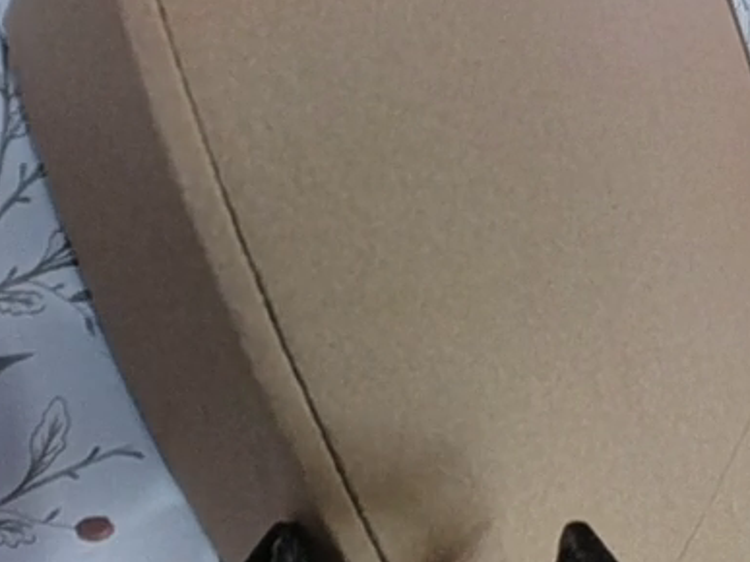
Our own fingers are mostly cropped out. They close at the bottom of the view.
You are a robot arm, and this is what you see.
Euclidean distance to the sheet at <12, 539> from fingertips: 0.08 meters.
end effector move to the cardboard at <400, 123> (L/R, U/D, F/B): 0.01 meters left, 0.06 meters up, 0.04 meters forward.
